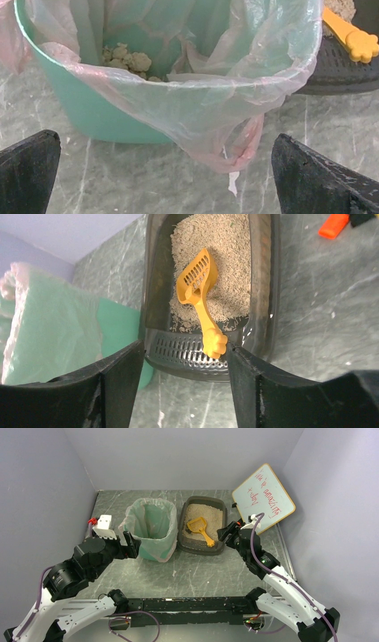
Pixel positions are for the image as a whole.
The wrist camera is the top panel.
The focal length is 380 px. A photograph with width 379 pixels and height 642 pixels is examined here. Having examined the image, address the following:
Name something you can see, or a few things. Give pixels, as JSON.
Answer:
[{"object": "green bin", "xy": [89, 113]}]

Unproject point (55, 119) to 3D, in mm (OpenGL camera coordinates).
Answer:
(-165, -15, -458)

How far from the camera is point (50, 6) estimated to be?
23.9 cm

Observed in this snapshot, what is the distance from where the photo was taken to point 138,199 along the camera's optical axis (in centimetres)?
45.4

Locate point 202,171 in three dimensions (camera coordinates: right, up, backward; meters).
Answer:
(0.016, -0.082, -0.483)

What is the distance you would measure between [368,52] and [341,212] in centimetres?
44.5

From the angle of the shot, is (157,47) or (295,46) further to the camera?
(157,47)

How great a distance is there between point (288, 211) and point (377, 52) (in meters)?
0.421

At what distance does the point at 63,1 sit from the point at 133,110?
0.311ft

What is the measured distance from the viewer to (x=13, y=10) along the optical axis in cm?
22.2

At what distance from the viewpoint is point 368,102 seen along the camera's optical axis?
57.1cm

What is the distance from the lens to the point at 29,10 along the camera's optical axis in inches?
8.87

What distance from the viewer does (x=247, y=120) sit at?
10.43 inches

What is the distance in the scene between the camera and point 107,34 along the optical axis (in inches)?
18.16

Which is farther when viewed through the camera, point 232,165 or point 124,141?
point 124,141

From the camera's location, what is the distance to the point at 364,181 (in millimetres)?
97

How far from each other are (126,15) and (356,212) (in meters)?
0.401

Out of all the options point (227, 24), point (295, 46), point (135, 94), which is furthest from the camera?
point (227, 24)
